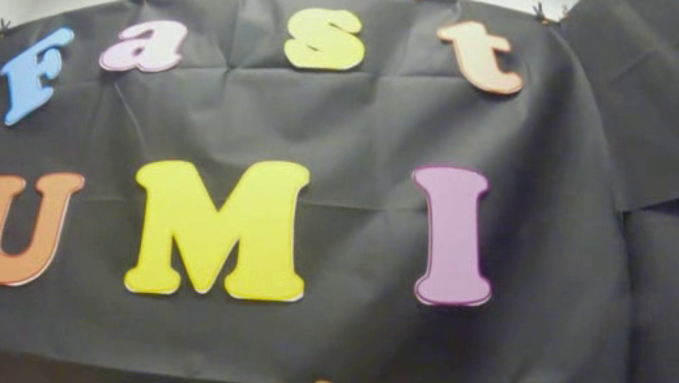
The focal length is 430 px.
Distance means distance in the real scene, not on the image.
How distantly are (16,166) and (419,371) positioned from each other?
3.651ft

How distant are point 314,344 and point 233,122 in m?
0.584

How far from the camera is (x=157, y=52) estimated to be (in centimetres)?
104.8

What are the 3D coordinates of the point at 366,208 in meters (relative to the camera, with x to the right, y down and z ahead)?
(0.053, 0.037, 0.837)

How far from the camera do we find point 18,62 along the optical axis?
1.060 m

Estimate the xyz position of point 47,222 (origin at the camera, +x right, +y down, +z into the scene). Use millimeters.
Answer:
(-656, 42, 790)

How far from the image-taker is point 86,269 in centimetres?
74.3

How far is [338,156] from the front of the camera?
902 mm

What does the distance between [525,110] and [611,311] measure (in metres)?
0.571

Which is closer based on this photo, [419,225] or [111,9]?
[419,225]

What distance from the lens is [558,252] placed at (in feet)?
2.678

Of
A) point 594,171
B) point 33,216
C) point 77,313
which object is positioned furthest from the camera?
point 594,171

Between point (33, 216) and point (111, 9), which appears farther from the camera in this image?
point (111, 9)

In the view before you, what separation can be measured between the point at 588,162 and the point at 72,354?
129.6cm

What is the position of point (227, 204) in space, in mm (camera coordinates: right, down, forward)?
(-224, 26, 829)

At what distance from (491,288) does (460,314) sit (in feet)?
0.302

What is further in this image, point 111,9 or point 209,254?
point 111,9

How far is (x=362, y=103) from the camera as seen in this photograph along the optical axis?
0.990 m

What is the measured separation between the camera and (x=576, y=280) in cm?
79.1

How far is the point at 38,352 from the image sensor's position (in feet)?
2.115

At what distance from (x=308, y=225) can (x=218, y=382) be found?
0.383m

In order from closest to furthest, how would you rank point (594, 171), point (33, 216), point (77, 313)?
point (77, 313) → point (33, 216) → point (594, 171)

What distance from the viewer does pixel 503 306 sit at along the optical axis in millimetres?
758
